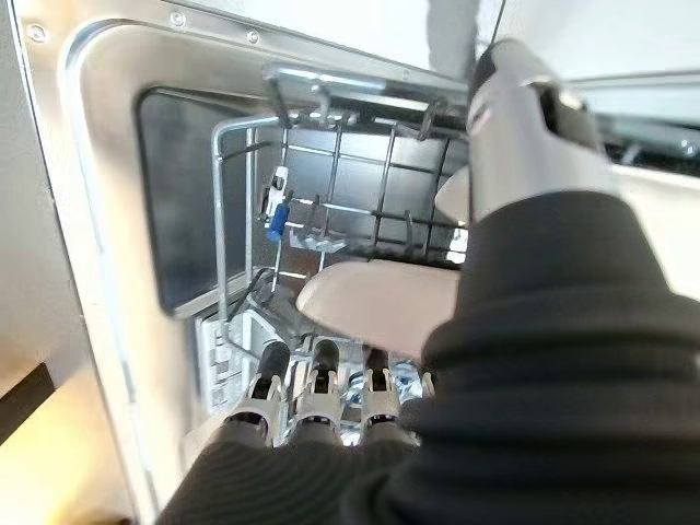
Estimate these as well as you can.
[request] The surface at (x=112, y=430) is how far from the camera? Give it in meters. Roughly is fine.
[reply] 0.31 meters
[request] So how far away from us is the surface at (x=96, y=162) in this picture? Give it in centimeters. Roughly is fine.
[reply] 20 centimeters
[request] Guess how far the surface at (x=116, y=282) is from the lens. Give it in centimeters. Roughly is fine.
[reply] 24 centimeters
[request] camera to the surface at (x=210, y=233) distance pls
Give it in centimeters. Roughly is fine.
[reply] 27 centimeters
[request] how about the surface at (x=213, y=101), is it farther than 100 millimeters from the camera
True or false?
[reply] true
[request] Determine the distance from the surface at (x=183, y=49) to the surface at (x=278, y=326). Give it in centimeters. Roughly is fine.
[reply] 19 centimeters
